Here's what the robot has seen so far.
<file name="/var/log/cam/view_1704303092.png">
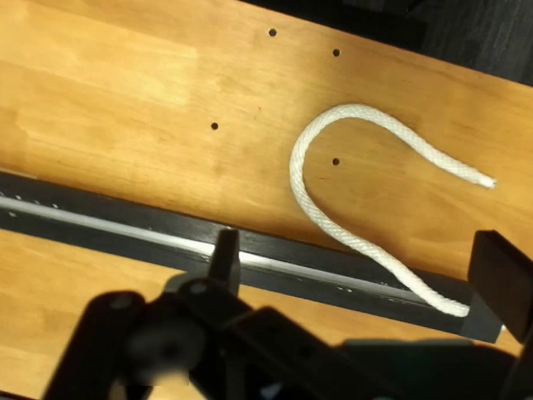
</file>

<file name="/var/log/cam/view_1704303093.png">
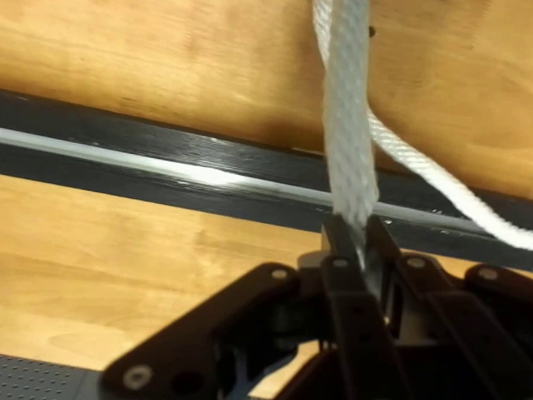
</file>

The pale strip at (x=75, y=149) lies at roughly 34.8cm from the camera.
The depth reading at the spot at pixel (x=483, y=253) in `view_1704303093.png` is 38.9cm.
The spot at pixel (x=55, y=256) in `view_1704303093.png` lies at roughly 45.9cm from the camera.
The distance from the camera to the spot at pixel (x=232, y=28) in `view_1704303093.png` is 36.2cm.
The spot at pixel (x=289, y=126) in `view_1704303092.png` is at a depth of 54.1cm.
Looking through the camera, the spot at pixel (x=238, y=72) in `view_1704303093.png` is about 37.7cm away.
